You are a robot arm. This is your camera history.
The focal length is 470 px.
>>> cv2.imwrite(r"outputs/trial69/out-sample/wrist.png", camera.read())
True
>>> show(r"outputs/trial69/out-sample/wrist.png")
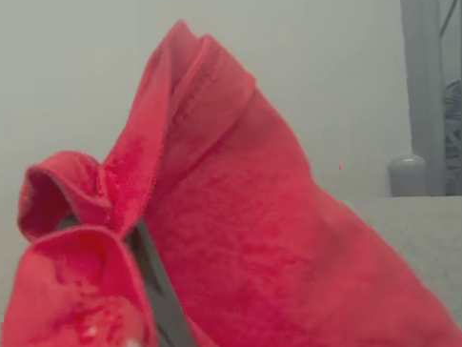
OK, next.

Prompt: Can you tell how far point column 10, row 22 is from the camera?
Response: 63.7cm

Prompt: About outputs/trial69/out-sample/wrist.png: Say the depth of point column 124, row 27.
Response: 61.1cm

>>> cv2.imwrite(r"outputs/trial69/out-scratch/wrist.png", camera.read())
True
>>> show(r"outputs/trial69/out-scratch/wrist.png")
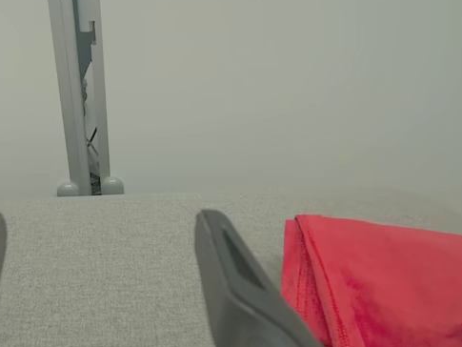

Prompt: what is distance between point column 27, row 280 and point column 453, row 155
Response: 74.8cm

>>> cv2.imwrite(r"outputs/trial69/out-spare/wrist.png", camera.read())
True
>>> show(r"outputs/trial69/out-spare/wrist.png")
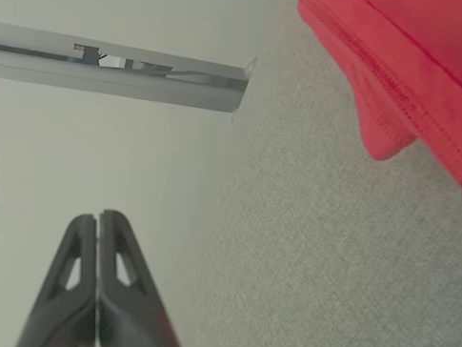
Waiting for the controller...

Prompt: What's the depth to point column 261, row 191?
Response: 35.3cm

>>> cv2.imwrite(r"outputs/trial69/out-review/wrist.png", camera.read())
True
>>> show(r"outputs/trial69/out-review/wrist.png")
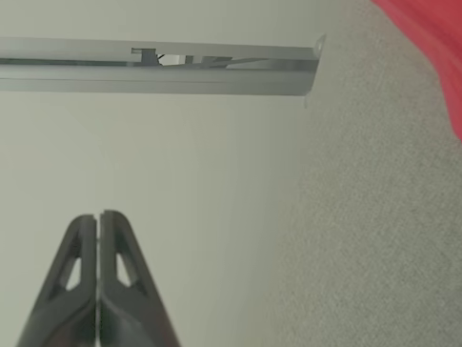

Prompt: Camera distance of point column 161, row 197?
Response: 79.1cm

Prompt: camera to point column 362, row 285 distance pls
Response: 31.5cm

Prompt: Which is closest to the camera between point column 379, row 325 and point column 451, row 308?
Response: point column 451, row 308

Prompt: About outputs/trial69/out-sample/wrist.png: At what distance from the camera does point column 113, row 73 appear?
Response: 64.7cm

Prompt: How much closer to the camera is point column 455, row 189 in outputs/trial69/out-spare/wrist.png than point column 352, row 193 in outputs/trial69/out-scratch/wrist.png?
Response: 31.7cm

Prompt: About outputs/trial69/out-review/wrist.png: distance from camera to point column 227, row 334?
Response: 96.9cm

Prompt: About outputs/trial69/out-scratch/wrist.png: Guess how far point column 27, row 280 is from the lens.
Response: 33.9cm

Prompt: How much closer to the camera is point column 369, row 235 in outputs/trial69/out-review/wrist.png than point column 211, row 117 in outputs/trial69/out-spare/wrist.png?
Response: 44.2cm

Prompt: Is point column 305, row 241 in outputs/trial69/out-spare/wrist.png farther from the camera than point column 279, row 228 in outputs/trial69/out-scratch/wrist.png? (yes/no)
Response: no

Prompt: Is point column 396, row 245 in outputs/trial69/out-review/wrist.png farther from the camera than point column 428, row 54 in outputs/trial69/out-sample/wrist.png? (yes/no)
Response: no

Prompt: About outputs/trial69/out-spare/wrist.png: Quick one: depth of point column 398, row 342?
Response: 22.2cm

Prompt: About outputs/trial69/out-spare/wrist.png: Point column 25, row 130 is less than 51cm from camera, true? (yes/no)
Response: no

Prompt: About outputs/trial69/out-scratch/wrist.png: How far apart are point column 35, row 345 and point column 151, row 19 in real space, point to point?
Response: 53.9cm

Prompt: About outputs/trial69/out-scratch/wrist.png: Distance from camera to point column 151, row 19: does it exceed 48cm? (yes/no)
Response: yes

